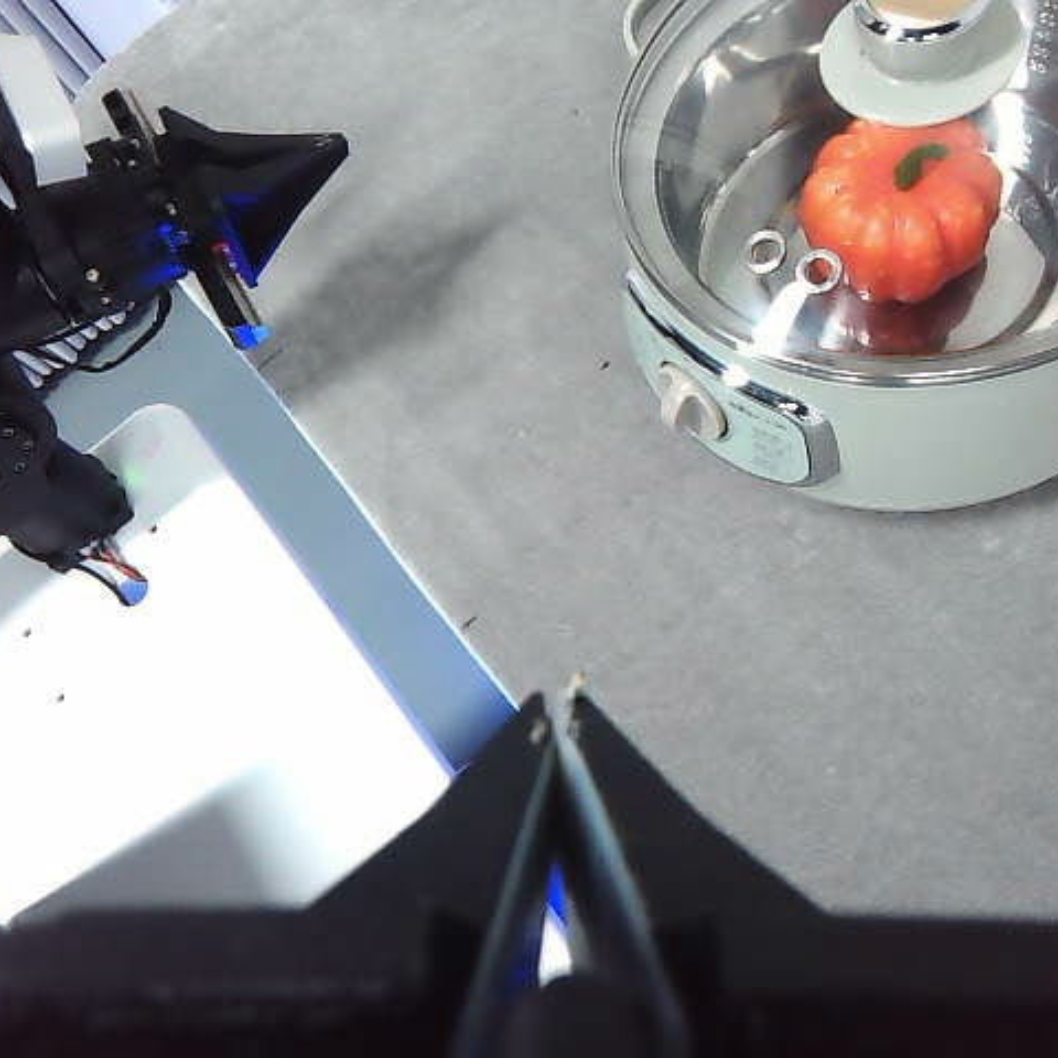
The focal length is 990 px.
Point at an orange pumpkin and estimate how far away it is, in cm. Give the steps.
Pixel: (900, 199)
Opposite edges: (799, 210), (997, 210)
Span in pixels = 997 − 799 = 198 px
True span ≈ 8.0 cm
Distance = focal length × true span ÷ span in pixels = 990 × 8.0 ÷ 198 = 40.0 cm
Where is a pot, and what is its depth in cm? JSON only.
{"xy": [959, 397], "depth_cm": 35.2}
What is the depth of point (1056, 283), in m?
0.451
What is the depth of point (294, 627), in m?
0.531
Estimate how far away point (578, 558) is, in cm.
50.5
